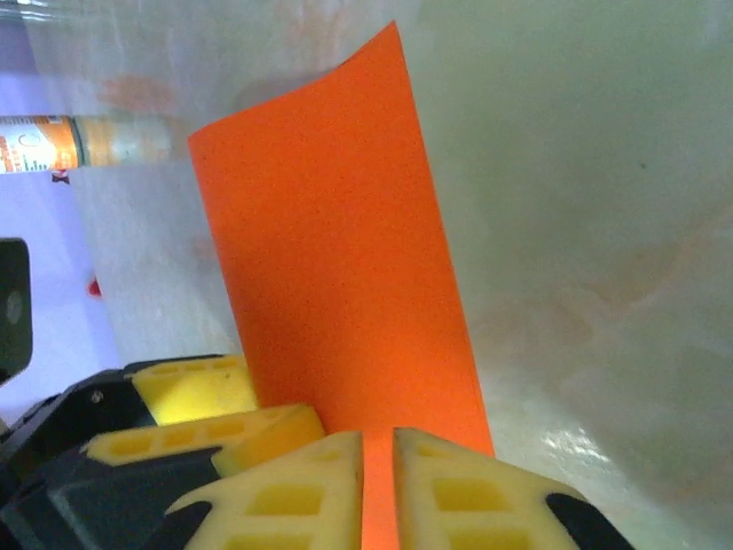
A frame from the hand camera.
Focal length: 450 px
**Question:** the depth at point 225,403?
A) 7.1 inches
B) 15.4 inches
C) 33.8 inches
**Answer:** A

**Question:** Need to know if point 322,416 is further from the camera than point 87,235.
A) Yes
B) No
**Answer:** B

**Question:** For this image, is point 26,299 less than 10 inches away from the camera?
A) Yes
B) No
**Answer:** A

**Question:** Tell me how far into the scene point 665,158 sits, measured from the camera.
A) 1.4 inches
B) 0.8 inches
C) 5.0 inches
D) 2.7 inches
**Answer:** D

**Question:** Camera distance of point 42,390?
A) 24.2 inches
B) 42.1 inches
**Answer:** A

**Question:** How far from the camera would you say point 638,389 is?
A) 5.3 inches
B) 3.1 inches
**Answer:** B

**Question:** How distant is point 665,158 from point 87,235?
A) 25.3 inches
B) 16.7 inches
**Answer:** A

